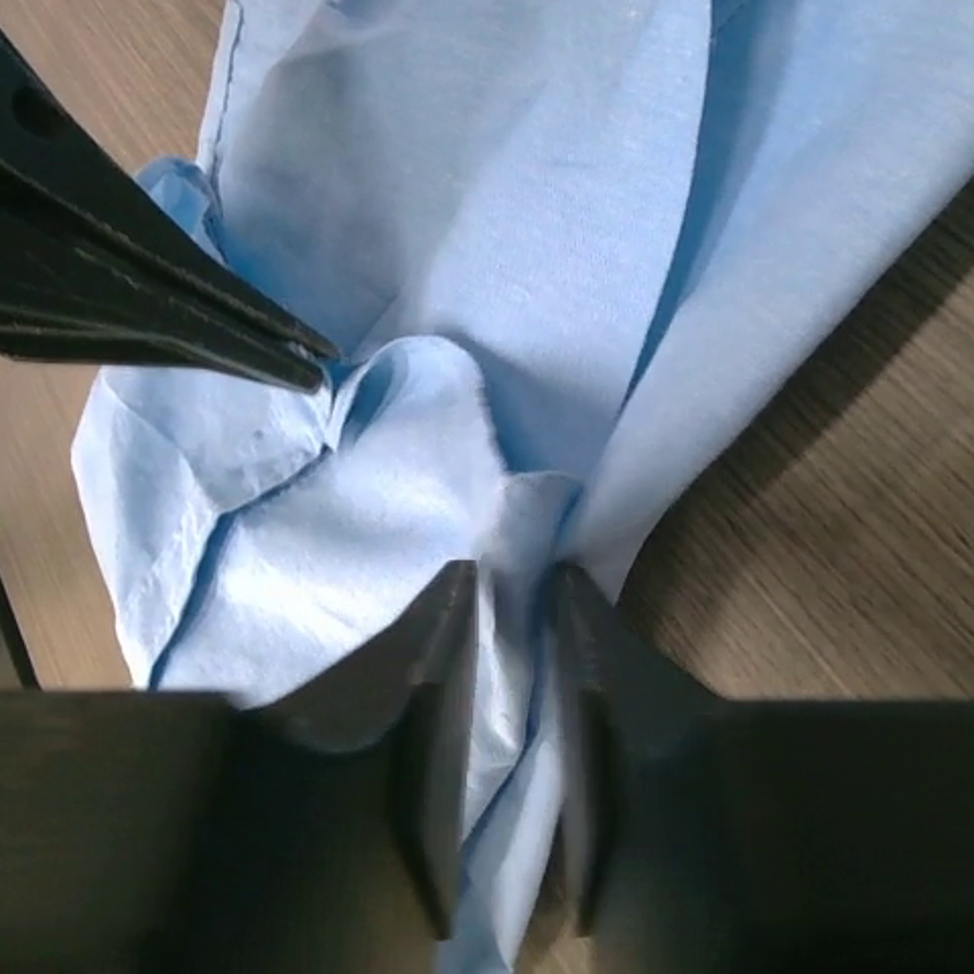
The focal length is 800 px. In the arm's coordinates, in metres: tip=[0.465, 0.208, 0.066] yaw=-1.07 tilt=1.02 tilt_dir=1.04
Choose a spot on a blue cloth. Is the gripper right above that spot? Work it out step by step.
Blue cloth: at (571, 224)
Going straight down, the gripper lands at: (525, 579)
Gap right in the picture ≈ -0.006 m (measured in the arm's xy plane; from this camera angle, the point appears right of the landing spot)
Gap up in the picture ≈ 0.073 m
Picture right, in the arm's axes = (cos(yaw), sin(yaw)) = (cos(-1.07), sin(-1.07)) = (0.480, -0.877)
Picture up, in the arm's axes = (-sin(yaw), cos(yaw)) = (0.877, 0.480)
Move = gap right · picture right + gap up · picture up = -0.006 · (0.480, -0.877) + 0.073 · (0.877, 0.480) = (0.061, 0.040) m
New position = tip + move = (0.465, 0.208) + (0.061, 0.040) = (0.526, 0.248) m
Distance to move = √(0.061² + 0.040²) = 0.073 m
Lined up (within 0.02 m)? 0.073 ≥ 0.02, so no
